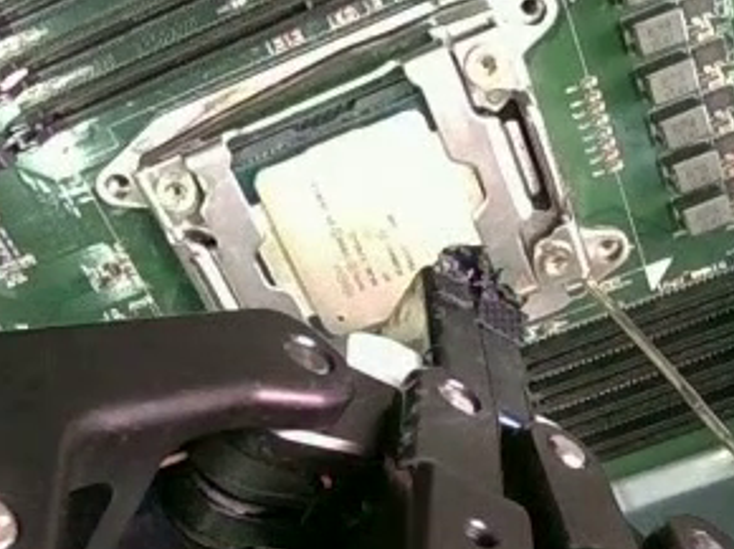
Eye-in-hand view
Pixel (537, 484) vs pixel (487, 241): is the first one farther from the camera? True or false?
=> False
